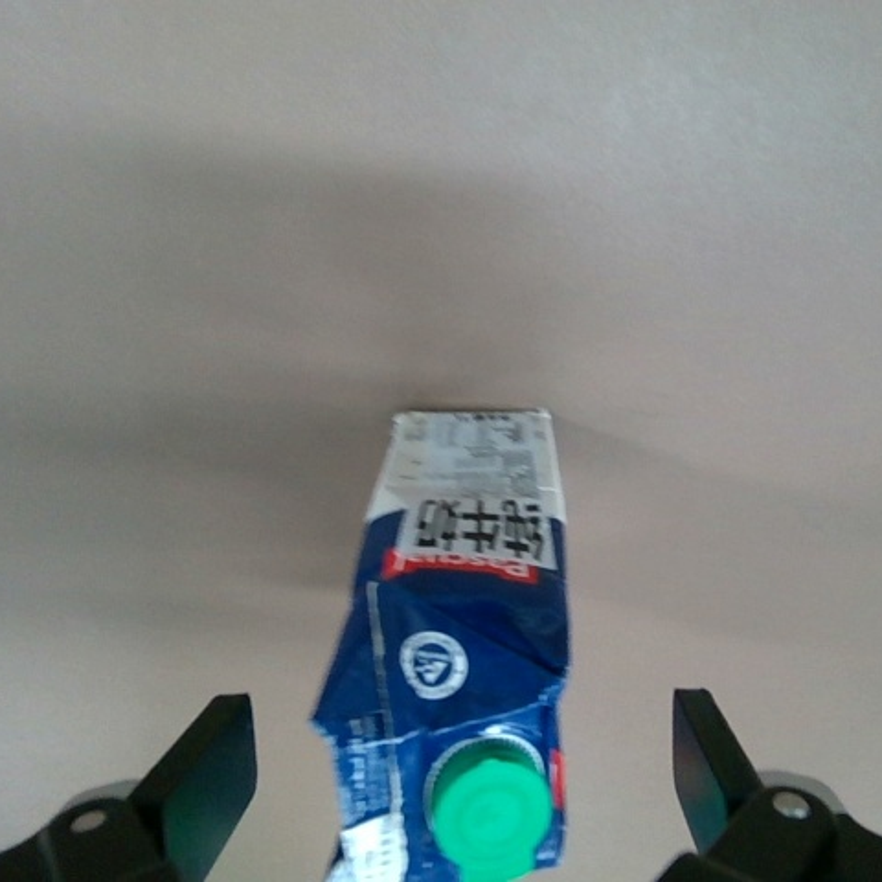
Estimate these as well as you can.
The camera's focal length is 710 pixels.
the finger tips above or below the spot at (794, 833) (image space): above
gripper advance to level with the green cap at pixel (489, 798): 0.8cm
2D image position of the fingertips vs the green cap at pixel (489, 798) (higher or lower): higher
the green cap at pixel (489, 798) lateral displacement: 0.6cm to the right
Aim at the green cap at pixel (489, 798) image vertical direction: down
